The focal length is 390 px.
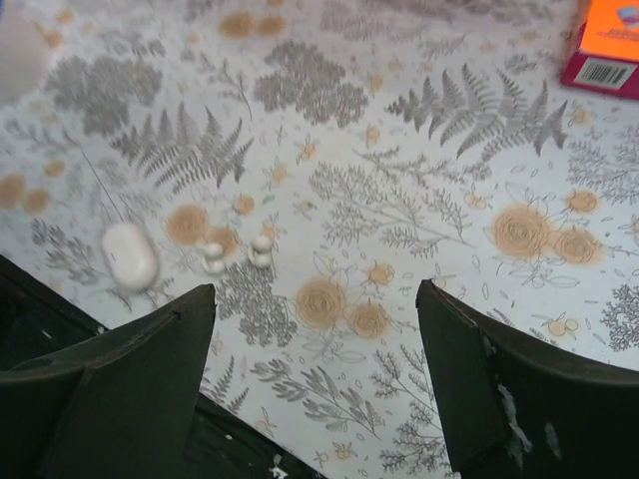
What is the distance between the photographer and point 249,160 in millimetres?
376

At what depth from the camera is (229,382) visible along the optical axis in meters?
0.314

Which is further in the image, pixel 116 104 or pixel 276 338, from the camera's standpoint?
pixel 116 104

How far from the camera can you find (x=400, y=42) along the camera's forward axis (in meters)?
0.391

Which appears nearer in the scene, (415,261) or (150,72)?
(415,261)

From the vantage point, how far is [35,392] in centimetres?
5.6

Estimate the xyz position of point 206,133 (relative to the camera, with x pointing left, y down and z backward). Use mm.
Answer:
(115, -112, -394)

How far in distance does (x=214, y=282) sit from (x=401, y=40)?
30.0 centimetres

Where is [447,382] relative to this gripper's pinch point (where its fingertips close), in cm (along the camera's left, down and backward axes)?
(-3.9, 2.2, 3.3)

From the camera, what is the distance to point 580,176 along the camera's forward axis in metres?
0.321

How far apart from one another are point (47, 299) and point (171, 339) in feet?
1.116

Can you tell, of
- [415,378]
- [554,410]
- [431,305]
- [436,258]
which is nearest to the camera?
[554,410]

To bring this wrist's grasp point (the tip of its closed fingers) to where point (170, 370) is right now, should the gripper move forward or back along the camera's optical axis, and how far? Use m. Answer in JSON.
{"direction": "back", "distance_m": 0.044}

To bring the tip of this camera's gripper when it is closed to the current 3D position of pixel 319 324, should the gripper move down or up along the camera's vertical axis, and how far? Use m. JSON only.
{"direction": "down", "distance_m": 0.046}

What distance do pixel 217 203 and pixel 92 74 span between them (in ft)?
0.794

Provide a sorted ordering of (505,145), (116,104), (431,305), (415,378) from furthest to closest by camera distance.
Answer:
(116,104)
(505,145)
(415,378)
(431,305)

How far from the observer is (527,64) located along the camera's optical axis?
0.361 m

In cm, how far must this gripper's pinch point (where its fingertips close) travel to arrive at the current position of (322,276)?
18.0

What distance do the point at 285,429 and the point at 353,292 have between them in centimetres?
11.7

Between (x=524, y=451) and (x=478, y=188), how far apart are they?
0.289 m

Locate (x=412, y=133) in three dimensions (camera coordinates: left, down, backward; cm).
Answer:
(-8.5, -10.1, -35.8)

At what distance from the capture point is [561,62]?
357mm

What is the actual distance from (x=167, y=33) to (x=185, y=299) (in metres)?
0.436

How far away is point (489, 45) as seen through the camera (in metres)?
0.374

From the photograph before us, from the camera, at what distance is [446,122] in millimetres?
355

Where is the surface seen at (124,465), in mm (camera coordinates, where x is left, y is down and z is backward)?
(41, 47, -82)

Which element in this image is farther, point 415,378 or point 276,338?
point 276,338
